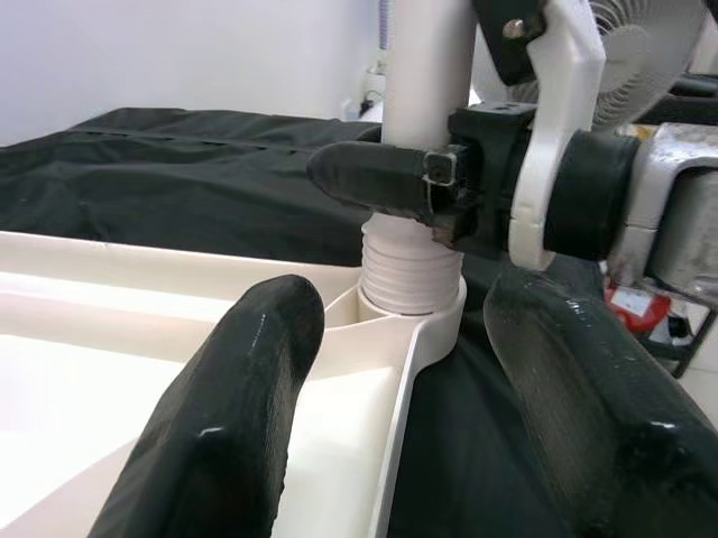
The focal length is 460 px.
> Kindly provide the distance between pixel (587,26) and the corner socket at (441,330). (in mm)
148 mm
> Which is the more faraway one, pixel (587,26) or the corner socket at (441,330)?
the corner socket at (441,330)
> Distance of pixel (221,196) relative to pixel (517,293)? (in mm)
320 mm
